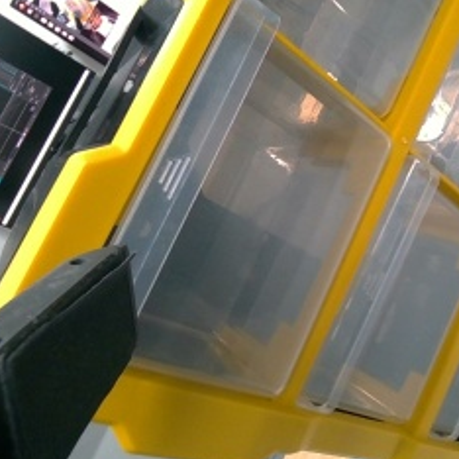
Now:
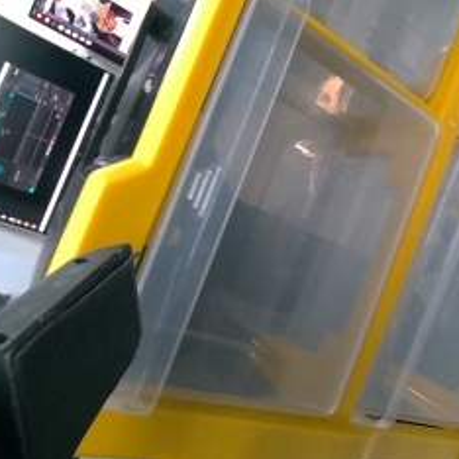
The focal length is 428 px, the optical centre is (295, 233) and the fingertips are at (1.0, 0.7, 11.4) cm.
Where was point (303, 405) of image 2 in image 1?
[252, 383]
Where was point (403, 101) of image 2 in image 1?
[361, 116]
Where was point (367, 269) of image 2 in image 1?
[319, 267]
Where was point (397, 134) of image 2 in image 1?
[355, 146]
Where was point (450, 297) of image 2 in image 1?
[394, 298]
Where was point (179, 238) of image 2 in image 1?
[148, 216]
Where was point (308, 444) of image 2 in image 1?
[256, 419]
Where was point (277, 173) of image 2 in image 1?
[246, 176]
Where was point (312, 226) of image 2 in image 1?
[274, 227]
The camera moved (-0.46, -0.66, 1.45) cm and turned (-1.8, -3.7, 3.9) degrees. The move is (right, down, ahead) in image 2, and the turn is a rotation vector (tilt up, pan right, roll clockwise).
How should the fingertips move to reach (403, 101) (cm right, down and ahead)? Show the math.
Match in image 1: (361, 116)
Lens distortion: small
With the camera's turn undone = (361, 116) rotated by (1.8, 3.7, -3.9) degrees = (382, 95)
Shift in x = 382 − 403 = -21 px
Pixels from centre = 382 − 295 = 87 px
Depth = (focal length × move right − pixels from centre × move ahead) / shift = (428 × (-0.46) − 87 × 1.45) / (-21) = (-196.88 − 126.15) / (-21) = -323.03 / (-21) = 15.4 cm
Right of the camera = (x − centre x) × depth / focal length = (403 − 295) × 15.4 / 428 = 3.9 cm
Down from the camera = (y − centre y) × depth / focal length = (101 − 233) × 15.4 / 428 = -4.7 cm
From the fingertips = (right, down, depth) − fingertips = (3.9, -4.7, 15.4) − (1.0, 0.7, 11.4) = (2.9, -5.4, 4.0) cm
Between the fingers? no
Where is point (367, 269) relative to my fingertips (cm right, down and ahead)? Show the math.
Match in image 1: (319, 267)
Lens distortion: small
With the camera's turn undone = (319, 267) rotated by (1.8, 3.7, -3.9) degrees = (349, 251)
Shift in x = 349 − 367 = -18 px
Pixels from centre = 349 − 295 = 54 px
Depth = (focal length × move right − pixels from centre × move ahead) / shift = (428 × (-0.46) − 54 × 1.45) / (-18) = (-196.88 − 78.3) / (-18) = -275.18 / (-18) = 15.3 cm
Right of the camera = (x − centre x) × depth / focal length = (367 − 295) × 15.3 / 428 = 2.6 cm
Down from the camera = (y − centre y) × depth / focal length = (269 − 233) × 15.3 / 428 = 1.3 cm
From the fingertips = (right, down, depth) − fingertips = (2.6, 1.3, 15.3) − (1.0, 0.7, 11.4) = (1.6, 0.6, 3.9) cm
Between the fingers? no
